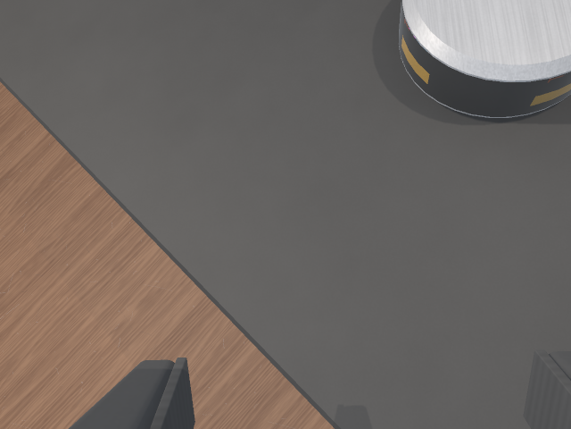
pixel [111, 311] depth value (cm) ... 100.6
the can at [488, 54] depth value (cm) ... 16.8
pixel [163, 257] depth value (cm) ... 102.3
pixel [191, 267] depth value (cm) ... 20.0
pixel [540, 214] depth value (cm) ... 18.0
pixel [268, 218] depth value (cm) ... 20.1
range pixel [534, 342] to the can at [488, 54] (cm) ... 10.8
